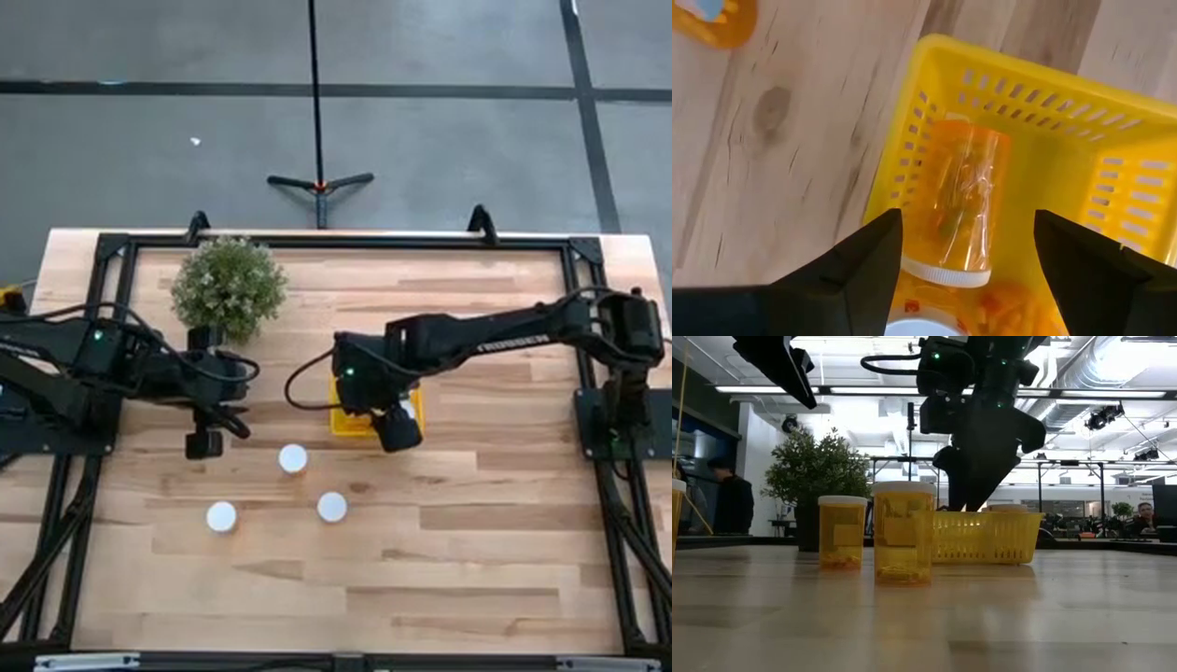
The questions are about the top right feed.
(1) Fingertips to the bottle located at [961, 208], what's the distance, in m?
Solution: 0.022 m
